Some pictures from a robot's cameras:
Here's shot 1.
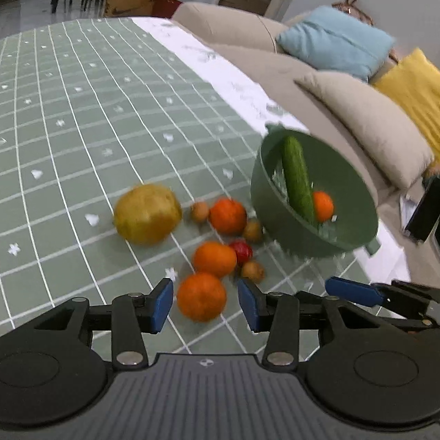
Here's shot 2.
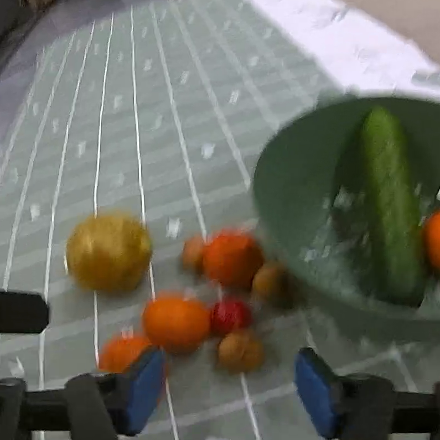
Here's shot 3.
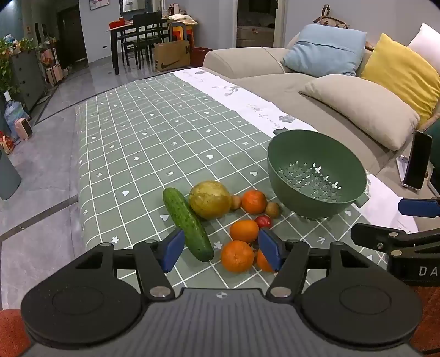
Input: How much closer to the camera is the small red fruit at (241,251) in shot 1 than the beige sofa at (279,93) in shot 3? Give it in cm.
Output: 44.1 cm
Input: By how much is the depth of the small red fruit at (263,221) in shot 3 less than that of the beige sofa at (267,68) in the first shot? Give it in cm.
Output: 35.3 cm
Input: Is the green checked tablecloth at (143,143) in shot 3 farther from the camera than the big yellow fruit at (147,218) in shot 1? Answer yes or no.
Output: Yes
